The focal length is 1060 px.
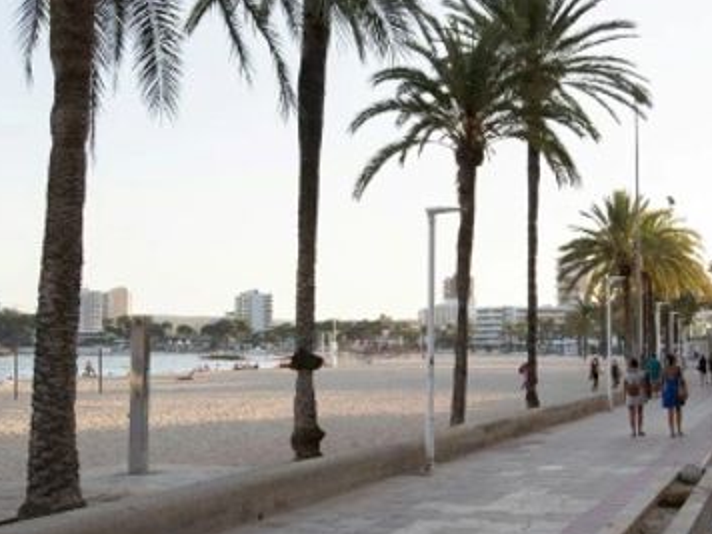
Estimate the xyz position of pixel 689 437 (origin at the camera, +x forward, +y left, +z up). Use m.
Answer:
(20.19, -6.51, -3.32)

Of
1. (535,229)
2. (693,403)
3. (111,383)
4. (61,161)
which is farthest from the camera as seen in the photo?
(111,383)

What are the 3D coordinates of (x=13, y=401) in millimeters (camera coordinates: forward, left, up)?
(42763, 13411, -5299)

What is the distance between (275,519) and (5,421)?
2113 cm

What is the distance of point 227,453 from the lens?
18.8 metres

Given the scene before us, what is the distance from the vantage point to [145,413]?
1418 cm

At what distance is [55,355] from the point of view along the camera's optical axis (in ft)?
31.0

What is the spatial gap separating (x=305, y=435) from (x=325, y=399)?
87.9 feet

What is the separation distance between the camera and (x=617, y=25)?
23.8m

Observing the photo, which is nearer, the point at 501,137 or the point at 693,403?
the point at 501,137

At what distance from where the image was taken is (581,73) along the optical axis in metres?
23.8

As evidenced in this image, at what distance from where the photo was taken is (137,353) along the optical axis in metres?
14.3

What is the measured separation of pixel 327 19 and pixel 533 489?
625cm

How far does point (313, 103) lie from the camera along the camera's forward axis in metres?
14.7

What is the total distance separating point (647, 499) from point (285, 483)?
3.87m

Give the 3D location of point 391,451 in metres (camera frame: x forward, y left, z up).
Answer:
(14.05, -0.48, -2.45)

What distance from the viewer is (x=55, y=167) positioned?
376 inches

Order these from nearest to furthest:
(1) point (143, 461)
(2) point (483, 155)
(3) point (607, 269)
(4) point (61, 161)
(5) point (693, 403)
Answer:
(4) point (61, 161), (1) point (143, 461), (2) point (483, 155), (5) point (693, 403), (3) point (607, 269)

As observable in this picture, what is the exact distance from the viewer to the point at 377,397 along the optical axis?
136 feet

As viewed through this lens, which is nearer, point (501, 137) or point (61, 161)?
point (61, 161)

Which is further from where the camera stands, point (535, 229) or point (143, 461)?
point (535, 229)

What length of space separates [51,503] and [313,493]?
10.4 feet

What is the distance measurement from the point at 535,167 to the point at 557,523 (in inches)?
629
